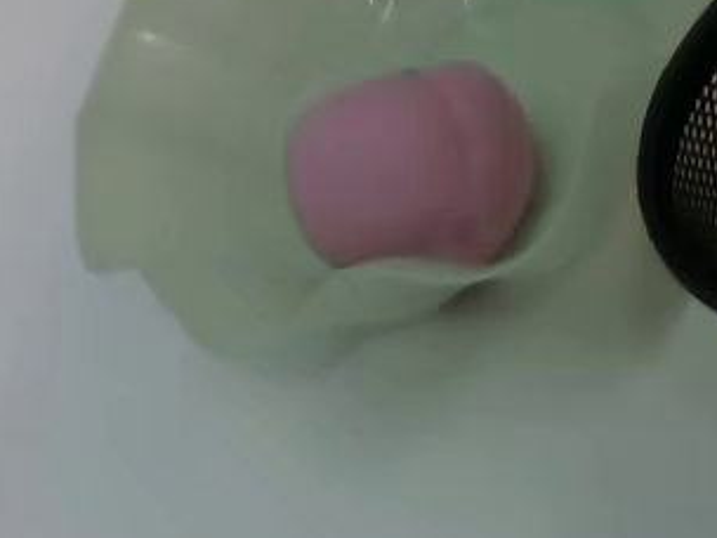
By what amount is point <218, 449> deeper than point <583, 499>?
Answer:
About 8.2cm.
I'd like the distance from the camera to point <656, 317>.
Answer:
About 33.3cm.
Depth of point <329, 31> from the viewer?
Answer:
About 44.7cm.
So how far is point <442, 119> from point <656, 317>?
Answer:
About 7.1cm.
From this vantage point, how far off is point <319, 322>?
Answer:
About 34.5cm.
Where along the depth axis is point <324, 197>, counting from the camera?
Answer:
About 35.7cm.
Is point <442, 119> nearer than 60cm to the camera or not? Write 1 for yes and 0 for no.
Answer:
1
